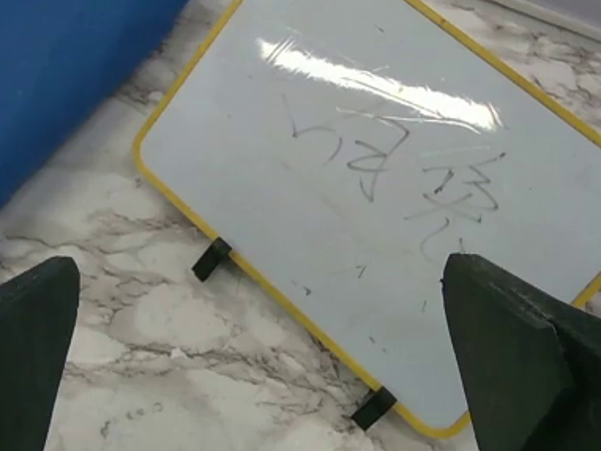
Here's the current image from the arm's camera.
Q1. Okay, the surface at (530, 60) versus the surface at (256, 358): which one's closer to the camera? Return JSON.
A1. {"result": "surface at (256, 358)"}

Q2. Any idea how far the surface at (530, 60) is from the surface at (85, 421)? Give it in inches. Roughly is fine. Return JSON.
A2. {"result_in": 19}

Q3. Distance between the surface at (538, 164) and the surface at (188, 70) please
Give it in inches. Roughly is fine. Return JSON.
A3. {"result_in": 10}

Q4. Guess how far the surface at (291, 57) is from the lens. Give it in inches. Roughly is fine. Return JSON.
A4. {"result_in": 16}

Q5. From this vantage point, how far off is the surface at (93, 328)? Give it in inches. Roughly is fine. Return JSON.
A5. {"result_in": 17}

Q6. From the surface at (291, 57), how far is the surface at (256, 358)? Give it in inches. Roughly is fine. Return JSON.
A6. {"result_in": 8}

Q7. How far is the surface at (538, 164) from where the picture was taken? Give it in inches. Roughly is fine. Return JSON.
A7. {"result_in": 15}

